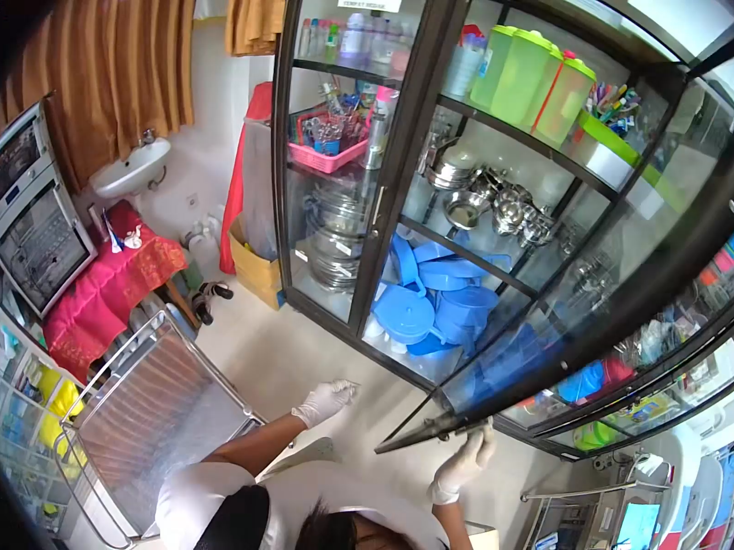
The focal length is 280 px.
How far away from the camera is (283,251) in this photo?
127.3cm

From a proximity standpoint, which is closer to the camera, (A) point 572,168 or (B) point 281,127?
(A) point 572,168

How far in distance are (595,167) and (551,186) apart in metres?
0.592

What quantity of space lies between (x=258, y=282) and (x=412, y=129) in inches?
49.09

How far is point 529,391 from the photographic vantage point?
242mm

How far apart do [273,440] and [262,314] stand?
133.4 centimetres

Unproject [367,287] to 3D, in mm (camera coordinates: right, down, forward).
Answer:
(3, 46, 1054)

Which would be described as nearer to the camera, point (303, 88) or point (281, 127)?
point (281, 127)

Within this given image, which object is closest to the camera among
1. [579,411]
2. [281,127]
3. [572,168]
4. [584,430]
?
[572,168]

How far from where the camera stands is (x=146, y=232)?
914mm

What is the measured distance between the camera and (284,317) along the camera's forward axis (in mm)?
1671

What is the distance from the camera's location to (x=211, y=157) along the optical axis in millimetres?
1444

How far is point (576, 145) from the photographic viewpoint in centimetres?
55.0

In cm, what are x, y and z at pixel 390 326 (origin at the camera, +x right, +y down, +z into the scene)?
(10.8, 24.0, 128.7)

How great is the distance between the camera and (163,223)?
4.404 ft

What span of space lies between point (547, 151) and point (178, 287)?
1829 mm

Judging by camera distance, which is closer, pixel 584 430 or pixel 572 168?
pixel 572 168

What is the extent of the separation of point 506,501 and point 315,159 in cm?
188.2

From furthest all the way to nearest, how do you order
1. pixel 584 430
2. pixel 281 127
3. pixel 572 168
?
1. pixel 584 430
2. pixel 281 127
3. pixel 572 168

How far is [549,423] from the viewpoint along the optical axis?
3.362ft

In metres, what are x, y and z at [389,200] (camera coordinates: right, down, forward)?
(0.060, -0.201, 0.745)

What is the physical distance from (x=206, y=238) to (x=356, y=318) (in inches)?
44.58

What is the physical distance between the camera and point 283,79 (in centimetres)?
66.1
